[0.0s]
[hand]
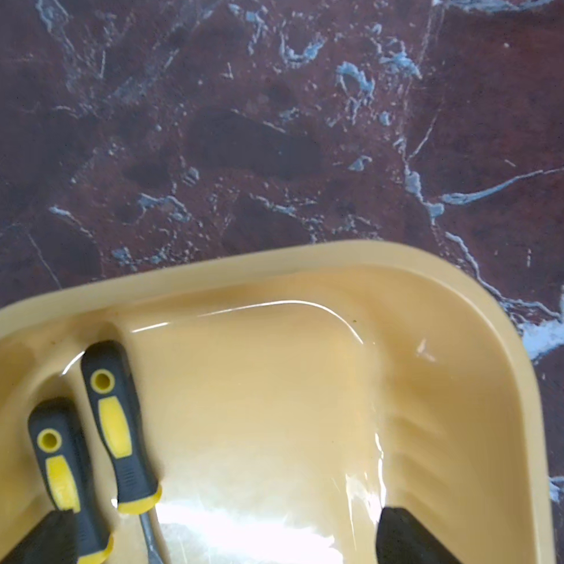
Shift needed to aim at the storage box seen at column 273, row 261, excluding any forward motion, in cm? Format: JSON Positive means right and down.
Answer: {"right_cm": 1.1, "down_cm": -5.5}
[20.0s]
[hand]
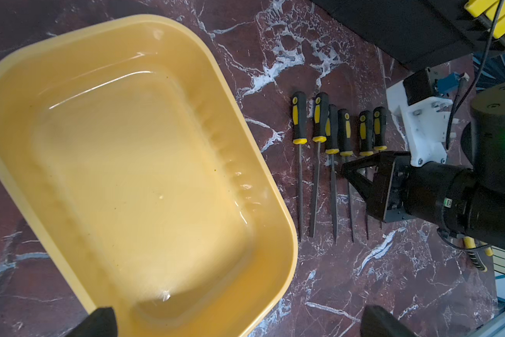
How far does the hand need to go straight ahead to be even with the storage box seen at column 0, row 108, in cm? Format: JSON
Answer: {"estimate_cm": 10.2}
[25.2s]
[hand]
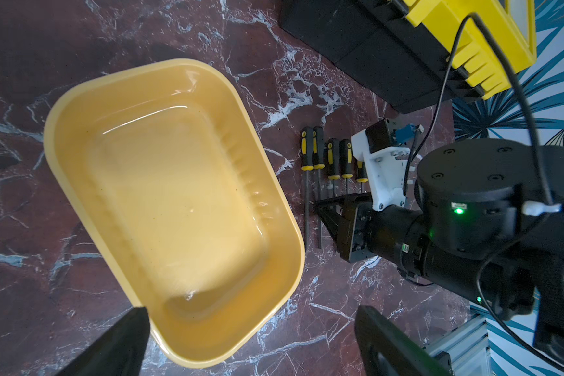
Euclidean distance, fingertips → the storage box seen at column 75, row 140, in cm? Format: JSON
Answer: {"estimate_cm": 20.6}
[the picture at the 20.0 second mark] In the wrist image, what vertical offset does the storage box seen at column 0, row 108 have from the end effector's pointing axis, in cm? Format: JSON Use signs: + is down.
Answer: {"down_cm": -4.7}
